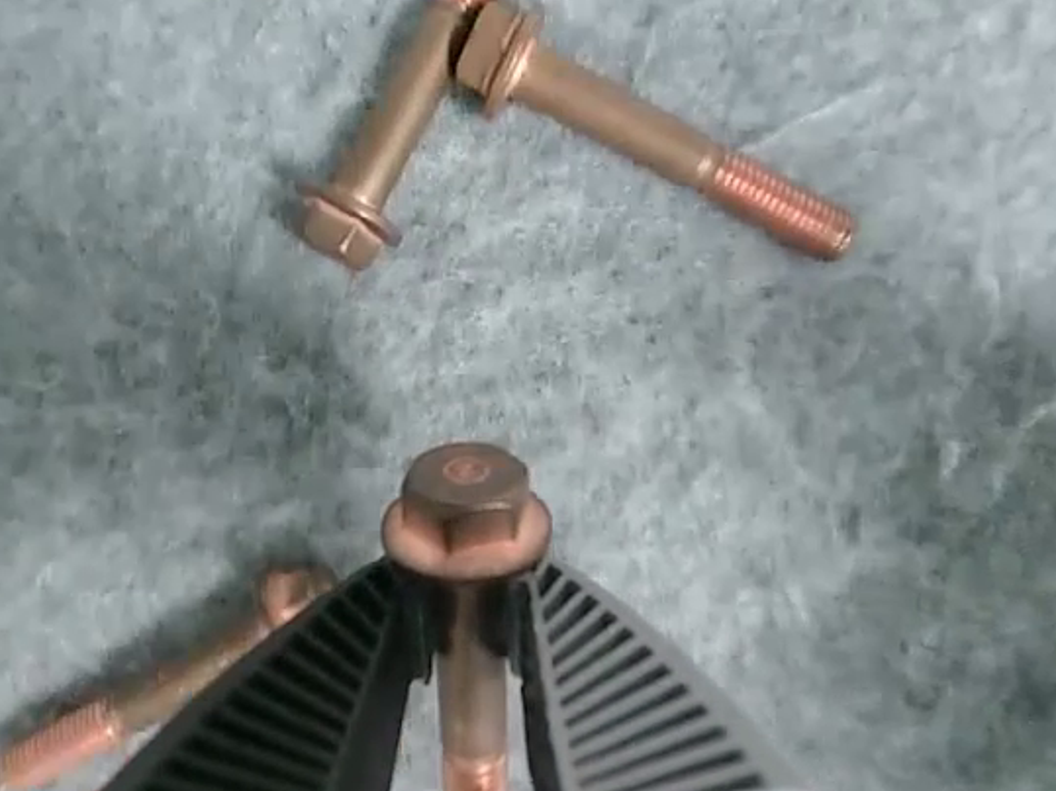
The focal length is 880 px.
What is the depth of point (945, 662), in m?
0.163
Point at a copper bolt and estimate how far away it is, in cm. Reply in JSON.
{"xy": [506, 65], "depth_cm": 14.9}
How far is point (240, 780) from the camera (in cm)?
8.6
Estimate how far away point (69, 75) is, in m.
0.162
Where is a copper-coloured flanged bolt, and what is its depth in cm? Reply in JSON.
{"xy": [467, 525], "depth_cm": 11.5}
